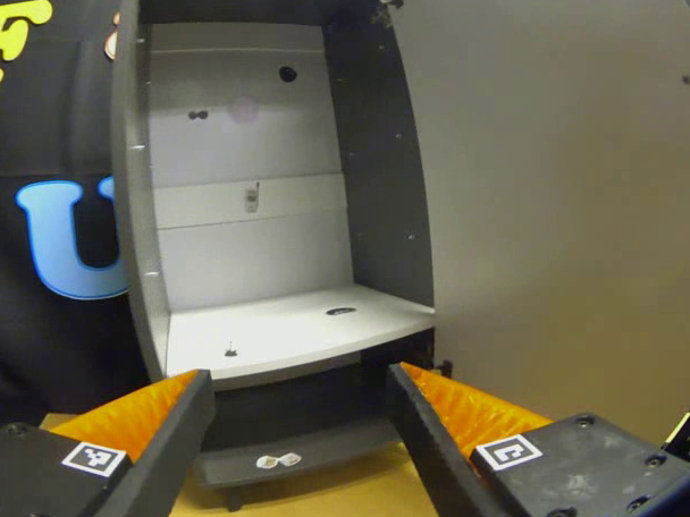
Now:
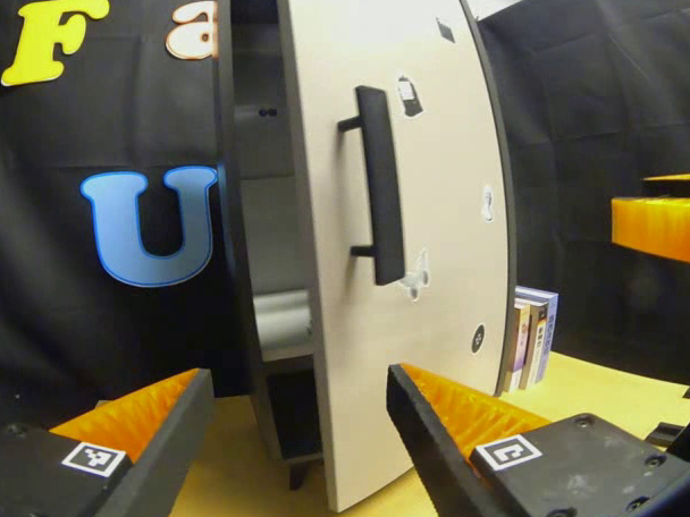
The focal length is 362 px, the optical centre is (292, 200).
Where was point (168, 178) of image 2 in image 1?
[102, 187]
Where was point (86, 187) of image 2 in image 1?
[22, 197]
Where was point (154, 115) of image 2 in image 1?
[90, 121]
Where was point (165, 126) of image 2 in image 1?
[99, 133]
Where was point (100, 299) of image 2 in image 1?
[38, 312]
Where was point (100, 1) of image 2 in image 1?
[43, 6]
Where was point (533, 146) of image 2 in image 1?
hidden
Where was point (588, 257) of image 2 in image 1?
hidden
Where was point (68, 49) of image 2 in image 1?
[9, 55]
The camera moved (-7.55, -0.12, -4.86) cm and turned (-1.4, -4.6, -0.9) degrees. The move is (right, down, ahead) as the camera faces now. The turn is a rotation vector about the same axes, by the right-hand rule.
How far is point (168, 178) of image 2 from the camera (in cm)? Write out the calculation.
Same point in image 1: (102, 187)
Lens distortion: too large to triangulate
Depth ≈ 82.8 cm
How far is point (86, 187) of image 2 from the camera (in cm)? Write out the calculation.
Same point in image 1: (22, 197)
Lens distortion: too large to triangulate
Depth ≈ 75.8 cm
